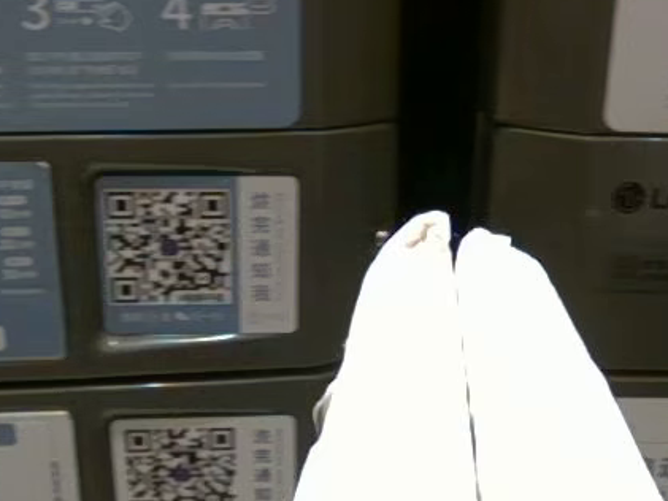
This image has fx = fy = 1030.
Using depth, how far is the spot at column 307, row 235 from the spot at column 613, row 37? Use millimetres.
Close to 177 mm.
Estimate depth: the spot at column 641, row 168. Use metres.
About 0.522 m from the camera.
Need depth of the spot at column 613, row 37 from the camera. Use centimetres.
Depth: 50.2 cm.
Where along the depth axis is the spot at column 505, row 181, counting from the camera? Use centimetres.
Roughly 54.4 cm.
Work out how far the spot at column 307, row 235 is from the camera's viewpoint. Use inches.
Estimated at 21.0 in.
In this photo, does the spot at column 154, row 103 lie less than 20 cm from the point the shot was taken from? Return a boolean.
false
